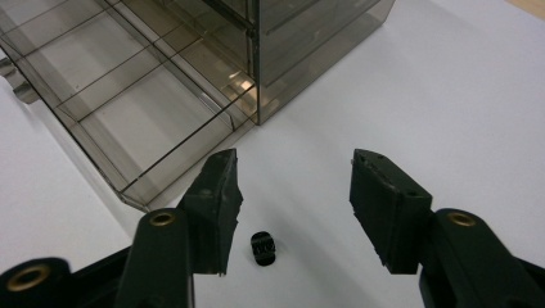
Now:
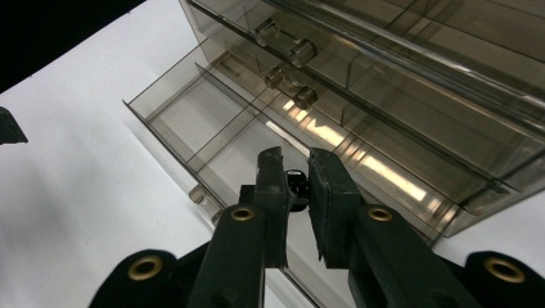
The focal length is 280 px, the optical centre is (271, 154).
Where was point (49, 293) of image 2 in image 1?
out of view
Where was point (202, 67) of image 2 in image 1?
out of view
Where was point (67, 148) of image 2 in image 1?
out of view
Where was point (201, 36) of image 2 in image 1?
out of view
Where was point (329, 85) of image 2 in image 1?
out of view
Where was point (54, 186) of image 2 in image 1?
out of view
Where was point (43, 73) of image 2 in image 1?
out of view
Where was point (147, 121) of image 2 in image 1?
out of view
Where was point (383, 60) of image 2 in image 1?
out of view
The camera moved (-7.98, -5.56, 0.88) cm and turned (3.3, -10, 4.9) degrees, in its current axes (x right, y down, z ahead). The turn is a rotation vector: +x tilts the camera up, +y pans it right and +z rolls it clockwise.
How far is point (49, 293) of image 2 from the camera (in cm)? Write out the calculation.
Match in image 1: out of view, so can't triangulate
Depth by eye ≈ 18.6 cm
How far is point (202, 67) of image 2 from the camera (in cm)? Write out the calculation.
Match in image 1: out of view, so can't triangulate
Depth by eye ≈ 24.9 cm
